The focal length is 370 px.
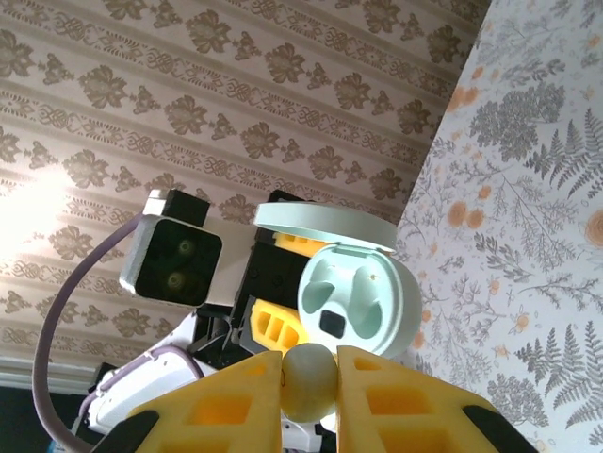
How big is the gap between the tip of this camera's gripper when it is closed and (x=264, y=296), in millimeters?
121

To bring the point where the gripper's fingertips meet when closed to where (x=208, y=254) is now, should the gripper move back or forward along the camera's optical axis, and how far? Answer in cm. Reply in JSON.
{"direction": "forward", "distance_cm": 10.6}

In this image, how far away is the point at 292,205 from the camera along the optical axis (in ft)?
0.386

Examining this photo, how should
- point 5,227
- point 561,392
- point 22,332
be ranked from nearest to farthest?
point 561,392, point 5,227, point 22,332

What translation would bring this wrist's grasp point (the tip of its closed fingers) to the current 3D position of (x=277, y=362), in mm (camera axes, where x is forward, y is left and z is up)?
(-12, 7, 5)

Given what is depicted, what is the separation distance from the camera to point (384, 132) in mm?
727

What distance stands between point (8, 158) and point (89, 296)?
0.280 meters

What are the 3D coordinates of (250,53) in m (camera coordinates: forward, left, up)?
(0.633, 0.094, 0.299)

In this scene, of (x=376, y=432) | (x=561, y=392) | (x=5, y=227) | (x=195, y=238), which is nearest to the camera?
(x=376, y=432)

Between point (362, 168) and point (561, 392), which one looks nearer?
point (561, 392)

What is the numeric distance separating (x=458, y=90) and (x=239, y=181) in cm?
42.5

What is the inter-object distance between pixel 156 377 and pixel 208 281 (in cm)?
22.0

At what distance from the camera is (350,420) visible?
0.198ft

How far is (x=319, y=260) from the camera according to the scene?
156mm

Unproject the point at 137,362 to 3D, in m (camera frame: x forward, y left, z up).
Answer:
(0.381, 0.175, -0.143)

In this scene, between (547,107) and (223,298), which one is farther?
(547,107)

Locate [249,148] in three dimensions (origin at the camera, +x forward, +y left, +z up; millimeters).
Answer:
(684, 102, 144)

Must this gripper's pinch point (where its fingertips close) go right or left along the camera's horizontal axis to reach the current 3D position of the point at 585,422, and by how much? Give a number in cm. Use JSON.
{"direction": "right", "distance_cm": 25.3}

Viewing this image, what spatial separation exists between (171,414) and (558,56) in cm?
58.2

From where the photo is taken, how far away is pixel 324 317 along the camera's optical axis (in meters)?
0.144

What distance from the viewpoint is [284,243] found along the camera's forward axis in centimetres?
19.3

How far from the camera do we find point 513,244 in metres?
0.449

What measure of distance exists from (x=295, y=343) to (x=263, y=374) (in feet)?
0.305

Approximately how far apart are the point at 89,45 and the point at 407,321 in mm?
675

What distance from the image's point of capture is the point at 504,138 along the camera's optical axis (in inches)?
20.06

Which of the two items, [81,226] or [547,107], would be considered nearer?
[547,107]

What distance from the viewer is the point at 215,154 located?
67.4 cm
